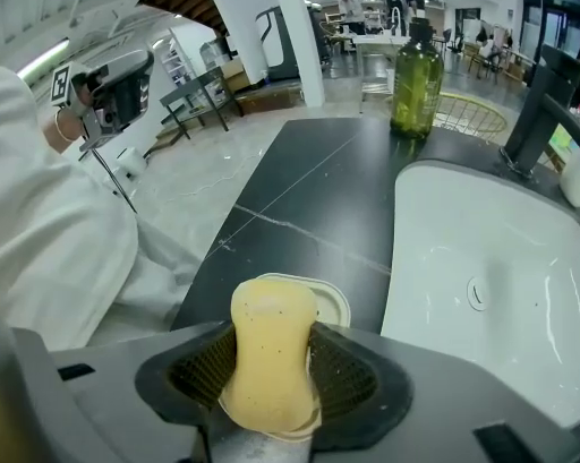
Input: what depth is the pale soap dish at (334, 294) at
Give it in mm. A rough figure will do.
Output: 129 millimetres
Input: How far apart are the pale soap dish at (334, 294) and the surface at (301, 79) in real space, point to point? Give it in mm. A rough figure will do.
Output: 2443 millimetres
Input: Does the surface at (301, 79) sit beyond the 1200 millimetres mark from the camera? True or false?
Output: true
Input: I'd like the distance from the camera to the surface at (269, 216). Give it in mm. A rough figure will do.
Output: 186 millimetres
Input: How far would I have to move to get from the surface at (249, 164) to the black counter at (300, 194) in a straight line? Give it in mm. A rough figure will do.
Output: 1554 millimetres
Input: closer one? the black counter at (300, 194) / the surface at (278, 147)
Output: the black counter at (300, 194)
